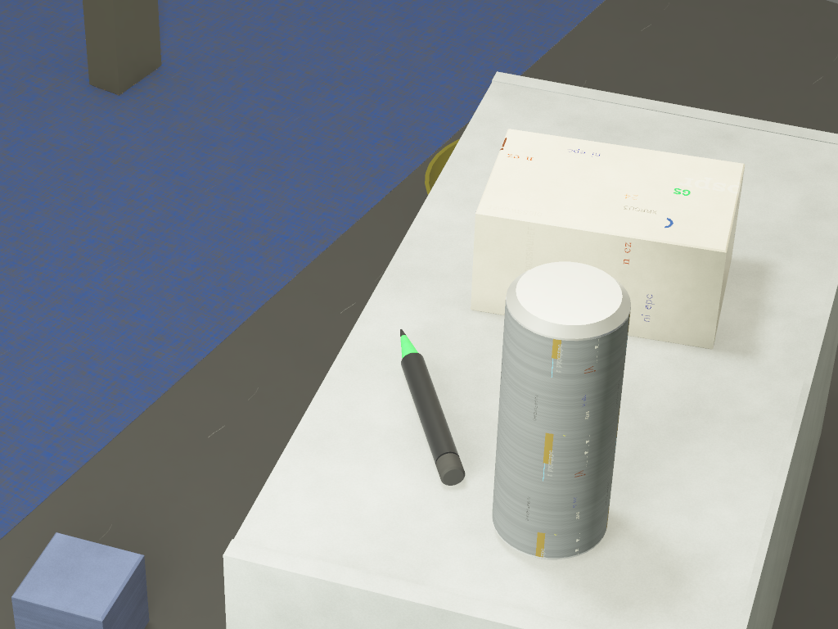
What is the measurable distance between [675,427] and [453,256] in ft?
0.576

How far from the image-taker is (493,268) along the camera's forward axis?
1.071 meters

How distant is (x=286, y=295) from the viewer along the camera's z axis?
1.467m

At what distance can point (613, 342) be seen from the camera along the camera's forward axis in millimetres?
872

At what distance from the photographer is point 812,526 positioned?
1.292 meters

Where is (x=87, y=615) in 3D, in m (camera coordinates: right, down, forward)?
(-0.181, 0.165, 1.140)

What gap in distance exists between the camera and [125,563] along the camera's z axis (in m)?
1.172

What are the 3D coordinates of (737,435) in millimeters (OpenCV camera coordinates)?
(155, 59, 1016)

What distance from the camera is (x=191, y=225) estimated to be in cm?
318.1

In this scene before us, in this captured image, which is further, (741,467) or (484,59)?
(484,59)

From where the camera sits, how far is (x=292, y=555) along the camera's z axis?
94.1 cm

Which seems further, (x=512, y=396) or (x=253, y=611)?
(x=253, y=611)

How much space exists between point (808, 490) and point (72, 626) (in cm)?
47.3

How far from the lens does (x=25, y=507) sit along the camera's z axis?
2.673 m

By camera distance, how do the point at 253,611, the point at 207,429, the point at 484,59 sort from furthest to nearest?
the point at 484,59
the point at 207,429
the point at 253,611

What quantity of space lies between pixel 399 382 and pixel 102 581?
234 mm

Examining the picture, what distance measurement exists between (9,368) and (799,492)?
1.862 metres
